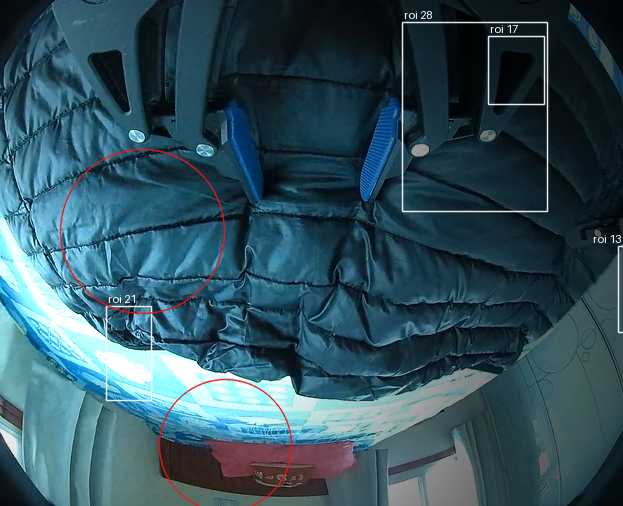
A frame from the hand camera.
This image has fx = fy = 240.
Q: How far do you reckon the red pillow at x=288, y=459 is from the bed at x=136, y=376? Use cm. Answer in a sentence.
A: They're about 102.0 cm apart.
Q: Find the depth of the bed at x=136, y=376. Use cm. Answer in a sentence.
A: The bed at x=136, y=376 sits about 32.5 cm away.
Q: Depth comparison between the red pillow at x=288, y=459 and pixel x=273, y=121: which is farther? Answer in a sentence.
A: It would be the red pillow at x=288, y=459.
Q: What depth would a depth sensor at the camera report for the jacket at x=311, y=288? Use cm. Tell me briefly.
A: Somewhere near 14.0 cm.
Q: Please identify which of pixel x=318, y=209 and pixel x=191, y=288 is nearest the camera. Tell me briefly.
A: Going with pixel x=318, y=209.
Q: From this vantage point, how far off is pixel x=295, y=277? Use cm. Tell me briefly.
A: 13.5 cm from the camera.
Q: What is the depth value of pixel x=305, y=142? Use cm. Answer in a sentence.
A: Pixel x=305, y=142 sits about 10.8 cm away.
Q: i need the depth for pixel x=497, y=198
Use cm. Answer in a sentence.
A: Its depth is about 11.2 cm.
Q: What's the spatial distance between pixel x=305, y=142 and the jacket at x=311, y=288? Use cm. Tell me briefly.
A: ~8.0 cm
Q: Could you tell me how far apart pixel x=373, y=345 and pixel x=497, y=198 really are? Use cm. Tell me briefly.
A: Estimated: 12.4 cm.
